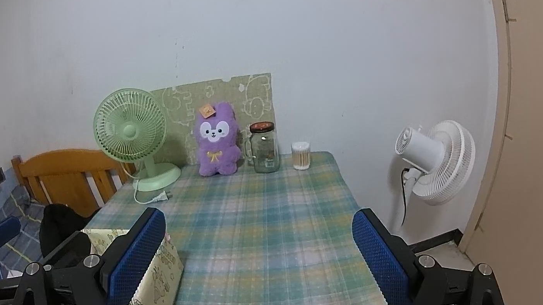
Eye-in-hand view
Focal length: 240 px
The purple plush toy narrower than 5 cm? Return a boolean.
false
The purple plush toy is fixed in place; which horizontal direction should the white fan near (x=442, y=156) be shifted to reach it?
left
The green desk fan near (x=129, y=119): which way does the white fan near (x=442, y=156) have to move to get there, right or left?
left
